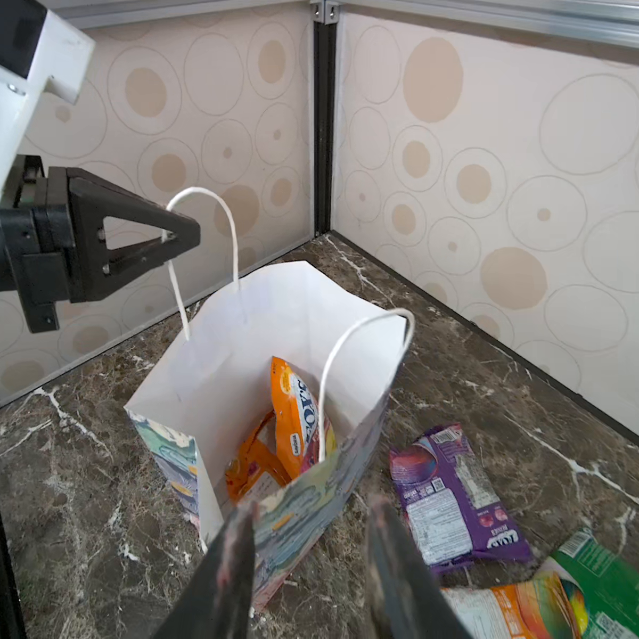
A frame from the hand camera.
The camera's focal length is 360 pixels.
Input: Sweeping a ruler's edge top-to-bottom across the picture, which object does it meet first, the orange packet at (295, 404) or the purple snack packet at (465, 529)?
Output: the orange packet
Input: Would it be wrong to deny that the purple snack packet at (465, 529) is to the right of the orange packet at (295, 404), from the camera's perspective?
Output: yes
